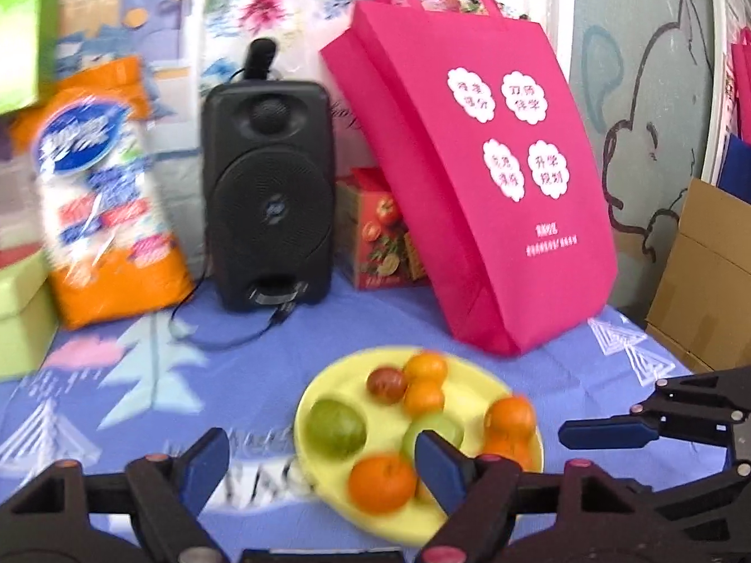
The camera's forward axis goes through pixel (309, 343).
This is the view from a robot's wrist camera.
quick one: x, y, z of the black speaker from the camera in millimeters? axes x right, y down, z forward.
-46, -133, 363

